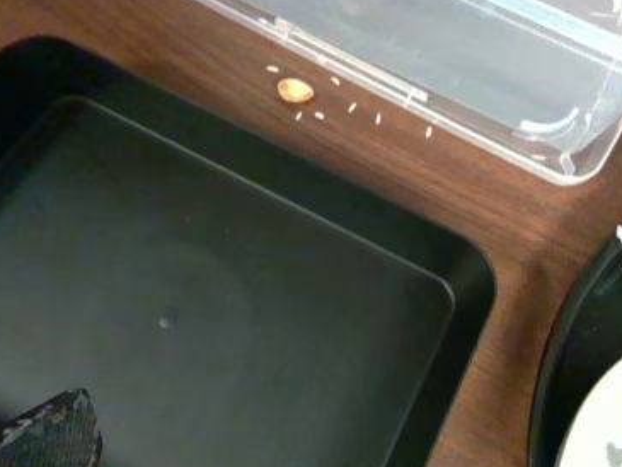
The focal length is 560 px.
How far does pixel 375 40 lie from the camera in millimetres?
320

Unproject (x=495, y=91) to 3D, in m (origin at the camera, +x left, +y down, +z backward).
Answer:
(-0.106, -0.082, -0.306)

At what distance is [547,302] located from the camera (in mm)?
284

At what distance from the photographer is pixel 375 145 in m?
0.317

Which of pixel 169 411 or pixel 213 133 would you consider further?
pixel 213 133

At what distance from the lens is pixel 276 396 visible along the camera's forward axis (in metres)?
0.268

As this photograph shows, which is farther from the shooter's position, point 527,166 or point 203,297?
point 527,166

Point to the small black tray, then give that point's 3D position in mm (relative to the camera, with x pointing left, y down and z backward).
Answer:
[166,322], at (70, 44, -280)

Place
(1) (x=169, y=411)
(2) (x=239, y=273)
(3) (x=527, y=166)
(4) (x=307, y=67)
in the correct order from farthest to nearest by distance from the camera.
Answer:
1. (4) (x=307, y=67)
2. (3) (x=527, y=166)
3. (2) (x=239, y=273)
4. (1) (x=169, y=411)

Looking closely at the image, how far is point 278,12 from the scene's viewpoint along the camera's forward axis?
340 millimetres

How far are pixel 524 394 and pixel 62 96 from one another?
29.6 centimetres

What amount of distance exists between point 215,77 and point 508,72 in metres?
0.168

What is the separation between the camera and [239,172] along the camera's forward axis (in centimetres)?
30.4

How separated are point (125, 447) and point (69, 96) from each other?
191mm

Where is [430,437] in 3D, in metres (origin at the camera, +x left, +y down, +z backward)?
(-0.052, 0.088, -0.236)

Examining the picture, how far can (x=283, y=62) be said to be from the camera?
13.24 inches

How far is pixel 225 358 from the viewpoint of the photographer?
27.4 cm

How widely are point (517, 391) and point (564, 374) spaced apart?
0.025m
